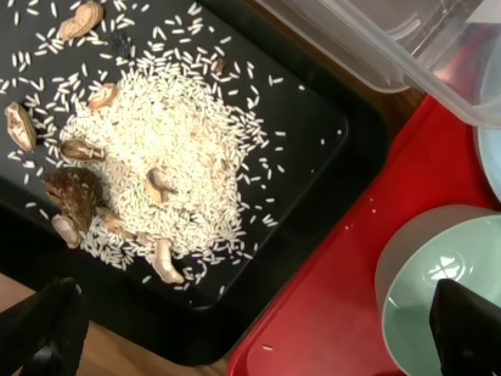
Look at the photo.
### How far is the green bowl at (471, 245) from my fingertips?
224 mm in a straight line.

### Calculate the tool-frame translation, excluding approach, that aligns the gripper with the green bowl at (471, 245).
Go 143 mm right and 95 mm down.

